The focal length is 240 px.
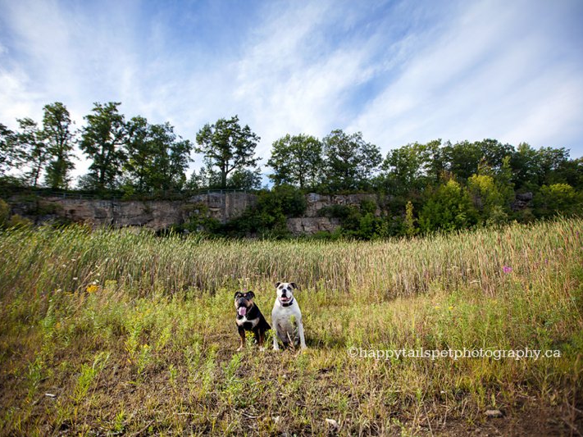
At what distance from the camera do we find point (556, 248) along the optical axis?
16.7 ft

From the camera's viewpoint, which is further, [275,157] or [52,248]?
[275,157]

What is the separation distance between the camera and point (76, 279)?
5.28 metres

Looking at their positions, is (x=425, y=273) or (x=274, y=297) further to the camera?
(x=425, y=273)

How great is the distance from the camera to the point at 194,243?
412 inches

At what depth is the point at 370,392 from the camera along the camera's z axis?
90.7 inches

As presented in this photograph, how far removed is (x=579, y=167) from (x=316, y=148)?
143 ft

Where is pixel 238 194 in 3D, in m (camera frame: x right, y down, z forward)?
(-5.59, -2.52, 25.57)

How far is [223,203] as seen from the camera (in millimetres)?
25008

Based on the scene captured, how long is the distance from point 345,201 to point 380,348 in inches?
991

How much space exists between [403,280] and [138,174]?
31.6 metres

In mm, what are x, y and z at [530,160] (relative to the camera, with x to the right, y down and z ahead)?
(39685, -9668, 40283)

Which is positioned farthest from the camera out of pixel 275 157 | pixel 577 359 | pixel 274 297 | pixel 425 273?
pixel 275 157

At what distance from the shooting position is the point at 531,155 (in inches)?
1623

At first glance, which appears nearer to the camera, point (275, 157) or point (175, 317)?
point (175, 317)

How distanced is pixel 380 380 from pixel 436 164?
40.9m

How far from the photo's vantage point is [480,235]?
7.80 metres

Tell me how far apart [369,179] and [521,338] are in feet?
105

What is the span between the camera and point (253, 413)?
206 cm

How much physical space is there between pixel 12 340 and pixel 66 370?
1.35 m

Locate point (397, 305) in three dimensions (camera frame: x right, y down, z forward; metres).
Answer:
(2.31, 1.89, 5.29)

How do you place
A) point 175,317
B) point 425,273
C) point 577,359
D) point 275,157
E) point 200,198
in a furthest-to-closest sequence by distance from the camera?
1. point 275,157
2. point 200,198
3. point 425,273
4. point 175,317
5. point 577,359

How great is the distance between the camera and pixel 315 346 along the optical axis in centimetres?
349
